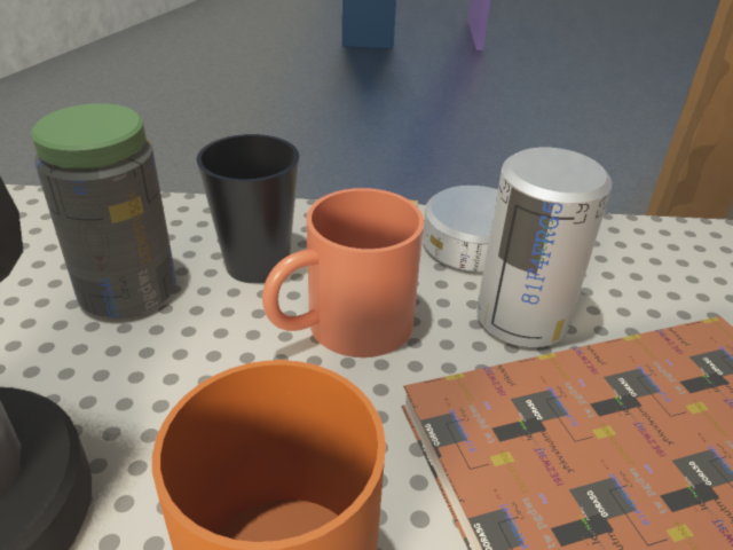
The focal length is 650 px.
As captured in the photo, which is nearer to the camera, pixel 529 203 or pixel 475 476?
pixel 475 476

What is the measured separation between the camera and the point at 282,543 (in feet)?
0.708

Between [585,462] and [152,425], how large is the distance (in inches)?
9.70

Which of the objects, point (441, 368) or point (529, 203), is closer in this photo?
point (529, 203)

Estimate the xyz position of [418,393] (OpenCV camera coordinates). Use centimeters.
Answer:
(3.1, 7.0, 38.4)

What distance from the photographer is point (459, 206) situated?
52.3 cm

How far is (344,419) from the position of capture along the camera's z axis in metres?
0.287

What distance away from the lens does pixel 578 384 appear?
1.294 ft

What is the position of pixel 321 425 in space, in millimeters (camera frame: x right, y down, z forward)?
(-21, 70, 300)

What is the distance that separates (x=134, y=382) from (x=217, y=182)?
13.9 centimetres

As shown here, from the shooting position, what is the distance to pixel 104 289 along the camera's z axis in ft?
1.417

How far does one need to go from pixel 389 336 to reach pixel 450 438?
0.091 metres

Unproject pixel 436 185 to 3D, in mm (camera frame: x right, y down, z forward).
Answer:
(217, -277, 2000)

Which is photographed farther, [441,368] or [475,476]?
[441,368]

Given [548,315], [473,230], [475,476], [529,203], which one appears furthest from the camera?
[473,230]

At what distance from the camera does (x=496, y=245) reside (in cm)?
41.7

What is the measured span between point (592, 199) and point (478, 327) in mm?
129

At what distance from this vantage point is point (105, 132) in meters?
0.388

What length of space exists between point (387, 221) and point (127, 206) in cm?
16.9

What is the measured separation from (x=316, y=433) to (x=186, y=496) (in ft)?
0.208

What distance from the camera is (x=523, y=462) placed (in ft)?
1.142

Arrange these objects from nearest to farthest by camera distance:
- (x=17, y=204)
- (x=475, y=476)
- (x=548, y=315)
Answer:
(x=475, y=476) → (x=548, y=315) → (x=17, y=204)

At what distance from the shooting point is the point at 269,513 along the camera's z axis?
335mm
